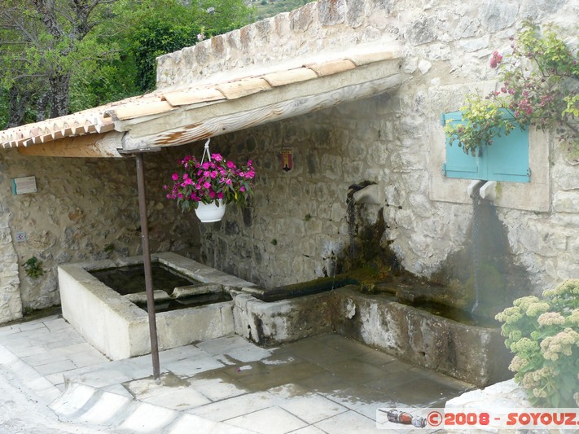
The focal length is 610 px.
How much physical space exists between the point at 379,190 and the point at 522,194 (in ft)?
5.31

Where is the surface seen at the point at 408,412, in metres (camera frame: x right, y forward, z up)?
(0.78, 3.98, -1.27)

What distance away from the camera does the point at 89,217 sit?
28.0ft

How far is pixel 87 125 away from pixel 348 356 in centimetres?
274

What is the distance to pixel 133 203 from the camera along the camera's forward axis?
8828mm

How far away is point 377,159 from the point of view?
576cm

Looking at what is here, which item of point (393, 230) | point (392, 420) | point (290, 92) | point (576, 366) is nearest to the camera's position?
point (576, 366)

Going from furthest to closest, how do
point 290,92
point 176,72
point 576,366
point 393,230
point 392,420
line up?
1. point 176,72
2. point 393,230
3. point 290,92
4. point 392,420
5. point 576,366

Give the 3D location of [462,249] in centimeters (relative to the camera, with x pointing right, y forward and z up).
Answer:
(140, 495, -26)

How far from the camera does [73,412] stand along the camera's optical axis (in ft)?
15.5

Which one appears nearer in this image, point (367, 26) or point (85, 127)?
point (85, 127)

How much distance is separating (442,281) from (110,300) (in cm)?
321

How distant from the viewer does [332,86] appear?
4.95m

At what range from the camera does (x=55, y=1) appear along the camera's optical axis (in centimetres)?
1328

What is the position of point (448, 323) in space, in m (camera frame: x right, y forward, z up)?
(1.14, 4.38, -0.77)

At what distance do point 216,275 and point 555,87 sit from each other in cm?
419

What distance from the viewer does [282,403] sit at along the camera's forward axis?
14.0ft

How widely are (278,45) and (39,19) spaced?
805 centimetres

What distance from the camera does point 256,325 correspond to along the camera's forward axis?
18.1 feet

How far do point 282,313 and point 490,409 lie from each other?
267cm

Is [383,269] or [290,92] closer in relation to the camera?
[290,92]

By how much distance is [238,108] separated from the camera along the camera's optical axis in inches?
178

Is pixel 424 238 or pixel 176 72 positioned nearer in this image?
pixel 424 238
